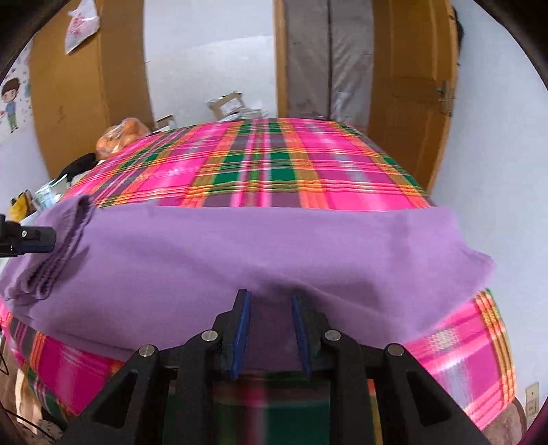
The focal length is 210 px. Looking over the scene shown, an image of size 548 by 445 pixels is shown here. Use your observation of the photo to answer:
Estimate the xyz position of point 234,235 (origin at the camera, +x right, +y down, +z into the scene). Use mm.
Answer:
(-30, -4, 165)

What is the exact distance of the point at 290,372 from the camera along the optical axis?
0.10 meters

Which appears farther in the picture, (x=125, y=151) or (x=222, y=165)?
(x=125, y=151)

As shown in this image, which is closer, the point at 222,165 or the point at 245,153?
the point at 222,165

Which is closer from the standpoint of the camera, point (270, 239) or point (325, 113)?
point (270, 239)

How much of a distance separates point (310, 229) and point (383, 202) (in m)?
0.12

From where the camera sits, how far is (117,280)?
13.6 centimetres

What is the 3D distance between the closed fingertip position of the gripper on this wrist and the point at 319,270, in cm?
3.7

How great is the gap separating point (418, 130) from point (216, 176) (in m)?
1.20

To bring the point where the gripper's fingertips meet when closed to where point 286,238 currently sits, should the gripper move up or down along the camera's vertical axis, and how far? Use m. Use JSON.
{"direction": "up", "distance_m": 0.038}

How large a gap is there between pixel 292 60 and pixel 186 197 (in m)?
1.69

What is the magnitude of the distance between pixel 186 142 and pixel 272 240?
420mm

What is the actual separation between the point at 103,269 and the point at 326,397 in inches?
7.72

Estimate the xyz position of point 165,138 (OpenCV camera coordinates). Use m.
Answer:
(-0.322, -0.309, 0.521)

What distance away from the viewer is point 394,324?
4.29 inches

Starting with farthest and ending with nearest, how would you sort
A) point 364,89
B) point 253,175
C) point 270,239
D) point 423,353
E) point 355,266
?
point 364,89 > point 253,175 > point 270,239 > point 355,266 > point 423,353

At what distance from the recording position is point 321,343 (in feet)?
0.24

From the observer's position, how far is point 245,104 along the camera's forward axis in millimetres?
1252

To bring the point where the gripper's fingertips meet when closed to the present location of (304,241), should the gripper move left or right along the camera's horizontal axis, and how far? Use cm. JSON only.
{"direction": "right", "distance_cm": 2.4}

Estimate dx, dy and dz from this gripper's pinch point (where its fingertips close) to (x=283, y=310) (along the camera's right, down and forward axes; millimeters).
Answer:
(6, 7, -5)

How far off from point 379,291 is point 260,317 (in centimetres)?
8.1

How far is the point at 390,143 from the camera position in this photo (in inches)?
47.73

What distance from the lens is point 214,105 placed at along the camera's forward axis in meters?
1.15

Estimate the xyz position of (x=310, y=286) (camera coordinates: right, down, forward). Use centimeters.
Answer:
(2.5, 3.0, 13.2)

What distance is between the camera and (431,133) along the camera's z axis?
739 millimetres

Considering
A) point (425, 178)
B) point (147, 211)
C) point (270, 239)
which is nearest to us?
point (270, 239)

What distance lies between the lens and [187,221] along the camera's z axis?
6.96 inches
